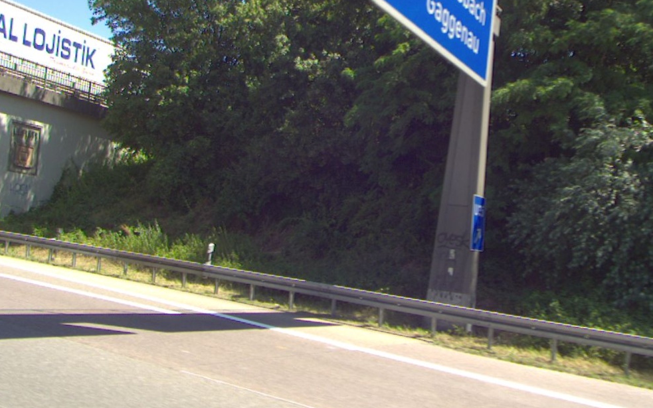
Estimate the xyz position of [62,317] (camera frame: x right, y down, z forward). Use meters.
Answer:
(-4.13, 1.72, 10.35)

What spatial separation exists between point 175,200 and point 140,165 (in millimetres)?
6879

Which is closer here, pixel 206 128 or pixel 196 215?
pixel 196 215

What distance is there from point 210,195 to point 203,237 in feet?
11.0

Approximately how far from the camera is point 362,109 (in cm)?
1921

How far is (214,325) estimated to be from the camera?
11.7 m

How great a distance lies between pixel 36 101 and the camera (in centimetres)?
3032

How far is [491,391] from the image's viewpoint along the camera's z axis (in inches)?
331

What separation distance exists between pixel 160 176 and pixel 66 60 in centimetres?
1263

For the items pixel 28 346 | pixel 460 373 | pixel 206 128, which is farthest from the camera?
pixel 206 128

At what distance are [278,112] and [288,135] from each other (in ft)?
3.12

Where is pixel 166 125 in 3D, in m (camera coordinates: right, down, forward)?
(-6.36, -3.00, 26.71)

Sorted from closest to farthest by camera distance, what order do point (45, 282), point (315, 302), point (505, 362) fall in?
point (505, 362) < point (45, 282) < point (315, 302)

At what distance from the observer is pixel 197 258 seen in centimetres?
2207

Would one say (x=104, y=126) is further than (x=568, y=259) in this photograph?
Yes

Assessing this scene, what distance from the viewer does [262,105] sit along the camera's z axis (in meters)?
25.1

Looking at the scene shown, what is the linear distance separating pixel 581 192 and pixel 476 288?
3.34 meters

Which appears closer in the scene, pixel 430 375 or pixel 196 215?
pixel 430 375

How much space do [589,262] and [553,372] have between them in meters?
6.00

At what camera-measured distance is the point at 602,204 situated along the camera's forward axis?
1566cm

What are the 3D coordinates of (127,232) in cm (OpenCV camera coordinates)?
(-720, 102, 2408)

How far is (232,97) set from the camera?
2749 centimetres

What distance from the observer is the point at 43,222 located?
28098 mm
